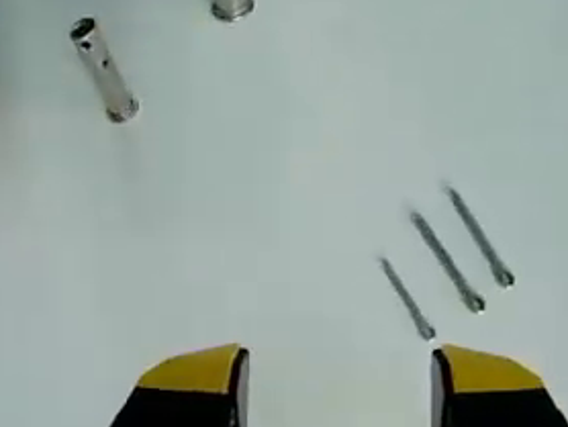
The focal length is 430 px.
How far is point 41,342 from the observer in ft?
0.576

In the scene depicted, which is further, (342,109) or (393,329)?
(342,109)

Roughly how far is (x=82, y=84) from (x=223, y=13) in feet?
0.315

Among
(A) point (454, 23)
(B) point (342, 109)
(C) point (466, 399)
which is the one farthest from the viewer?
(A) point (454, 23)

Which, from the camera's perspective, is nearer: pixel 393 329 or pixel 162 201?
pixel 393 329

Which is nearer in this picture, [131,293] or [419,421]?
[419,421]

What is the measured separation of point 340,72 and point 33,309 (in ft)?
0.665

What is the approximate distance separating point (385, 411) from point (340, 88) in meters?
0.161

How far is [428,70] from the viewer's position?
0.227m

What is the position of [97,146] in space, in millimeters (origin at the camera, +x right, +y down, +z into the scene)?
(-100, -33, 213)

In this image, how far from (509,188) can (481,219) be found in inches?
1.00

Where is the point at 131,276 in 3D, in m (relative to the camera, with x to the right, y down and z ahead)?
(-0.069, 0.030, 0.187)

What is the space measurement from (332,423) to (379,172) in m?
0.117

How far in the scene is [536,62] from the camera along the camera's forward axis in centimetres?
23.0

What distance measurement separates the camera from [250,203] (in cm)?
20.0

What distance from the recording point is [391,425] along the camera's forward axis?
161mm

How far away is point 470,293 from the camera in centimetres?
17.9

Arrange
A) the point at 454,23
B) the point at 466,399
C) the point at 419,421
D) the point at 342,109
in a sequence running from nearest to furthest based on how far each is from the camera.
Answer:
the point at 466,399 < the point at 419,421 < the point at 342,109 < the point at 454,23

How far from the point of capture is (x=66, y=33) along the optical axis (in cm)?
24.8

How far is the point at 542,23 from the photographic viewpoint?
24.4 centimetres

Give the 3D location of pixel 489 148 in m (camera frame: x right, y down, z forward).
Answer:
(0.108, -0.033, 0.208)

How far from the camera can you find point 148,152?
0.692 feet

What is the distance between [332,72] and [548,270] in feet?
0.509
